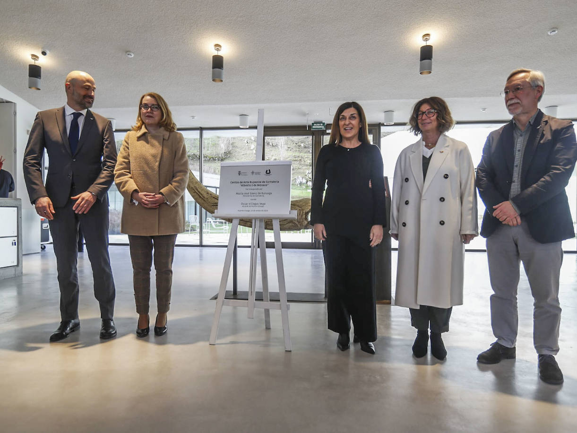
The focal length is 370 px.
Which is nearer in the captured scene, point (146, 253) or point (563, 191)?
point (563, 191)

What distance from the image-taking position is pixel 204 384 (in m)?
1.78

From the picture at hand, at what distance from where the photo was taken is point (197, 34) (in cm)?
469

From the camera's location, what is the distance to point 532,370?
1.97m

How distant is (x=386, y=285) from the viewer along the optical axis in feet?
11.6

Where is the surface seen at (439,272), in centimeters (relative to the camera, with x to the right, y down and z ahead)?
(83, 31, 203)

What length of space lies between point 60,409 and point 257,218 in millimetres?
1388

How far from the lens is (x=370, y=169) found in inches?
85.2

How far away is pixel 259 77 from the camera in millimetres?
5818

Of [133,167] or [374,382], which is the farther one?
[133,167]

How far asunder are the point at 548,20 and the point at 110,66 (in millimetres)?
5737

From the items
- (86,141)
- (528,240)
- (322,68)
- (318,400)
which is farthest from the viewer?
(322,68)

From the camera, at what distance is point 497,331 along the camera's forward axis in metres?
2.12

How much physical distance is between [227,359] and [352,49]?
4.36 m

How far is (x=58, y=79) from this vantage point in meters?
5.90

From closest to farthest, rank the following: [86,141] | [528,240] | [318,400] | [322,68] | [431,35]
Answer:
[318,400] → [528,240] → [86,141] → [431,35] → [322,68]

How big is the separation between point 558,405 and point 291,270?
407 centimetres

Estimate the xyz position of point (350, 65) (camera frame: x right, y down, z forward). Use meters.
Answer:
(0.91, -2.20, 5.39)

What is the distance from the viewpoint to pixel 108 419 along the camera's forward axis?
146 centimetres

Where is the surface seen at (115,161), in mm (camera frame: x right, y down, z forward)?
(-1173, -372, 2487)

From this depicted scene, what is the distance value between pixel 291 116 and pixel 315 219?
6.28 metres

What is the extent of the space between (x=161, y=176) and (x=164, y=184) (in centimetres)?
6

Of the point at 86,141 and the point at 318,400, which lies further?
the point at 86,141
